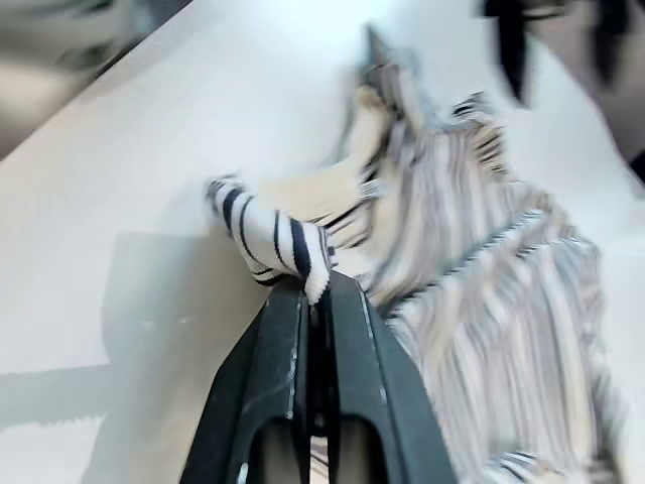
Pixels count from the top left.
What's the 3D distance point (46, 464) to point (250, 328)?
0.087 meters
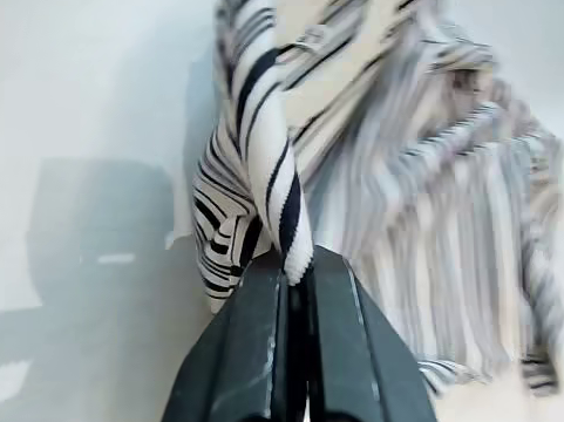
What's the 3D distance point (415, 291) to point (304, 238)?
0.136 meters
